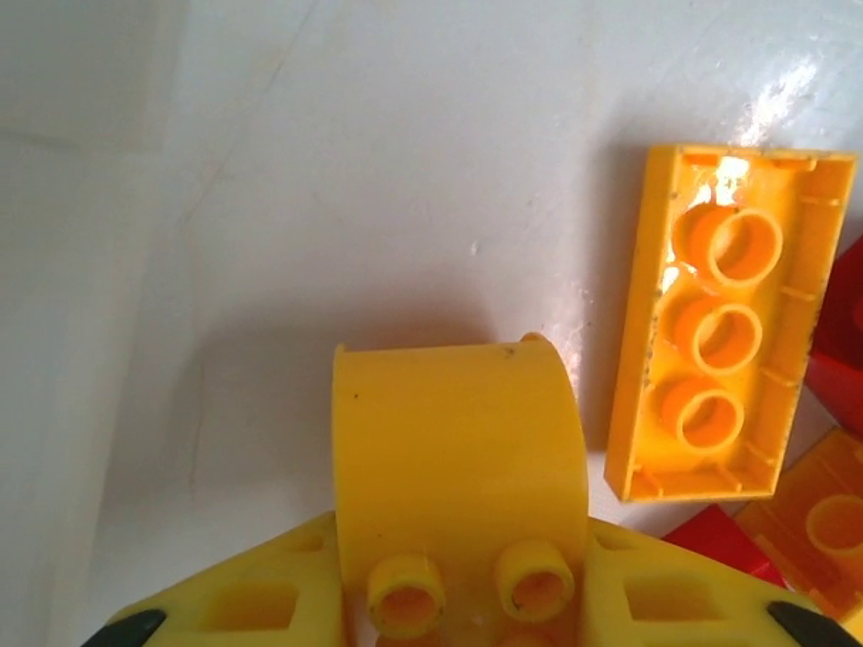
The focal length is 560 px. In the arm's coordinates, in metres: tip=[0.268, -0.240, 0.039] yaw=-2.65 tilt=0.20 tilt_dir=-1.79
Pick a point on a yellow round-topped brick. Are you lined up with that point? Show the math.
Yellow round-topped brick: at (455, 441)
Spot straight below the gripper: (464, 548)
Offset right in the image ~ -0.004 m
Offset up in the image ~ 0.029 m
Image right, in the arm's axes = (cos(yaw), sin(yaw)) = (cos(-2.65), sin(-2.65)) = (-0.882, -0.472)
Image up, in the arm's axes = (-sin(yaw), cos(yaw)) = (0.472, -0.882)
Move = offset right * image right + offset up * image up = -0.004 * (-0.882, -0.472) + 0.029 * (0.472, -0.882) = (0.017, -0.024) m
Goal = tip + move = (0.268, -0.240) + (0.017, -0.024) = (0.285, -0.264) m
Length of the move = sqrt(0.017**2 + (-0.024)**2) = 0.029 m
Lined up (within 0.02 m)? 0.029 >= 0.02, so no
